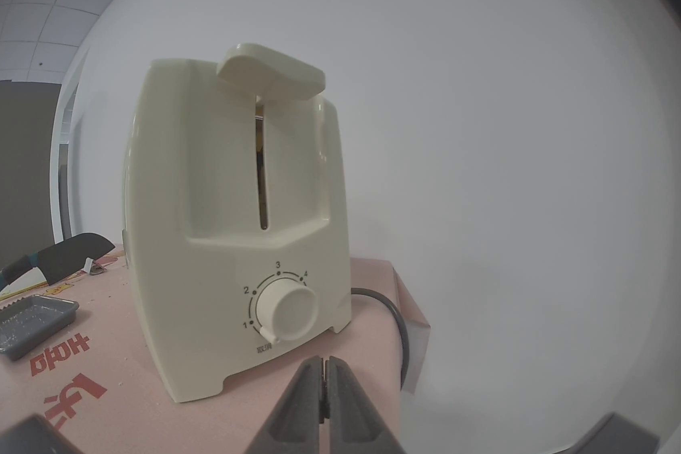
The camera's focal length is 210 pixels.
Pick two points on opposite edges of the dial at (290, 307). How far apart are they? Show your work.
Real size: about 3.1 cm
Endpoints: (256, 315), (317, 302)
Size in pixels = sqrt((317 - 256)^2 + (315 - 302)^2) = 62 px
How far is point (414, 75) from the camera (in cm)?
24.9
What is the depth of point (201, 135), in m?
0.073
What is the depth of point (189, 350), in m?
0.077
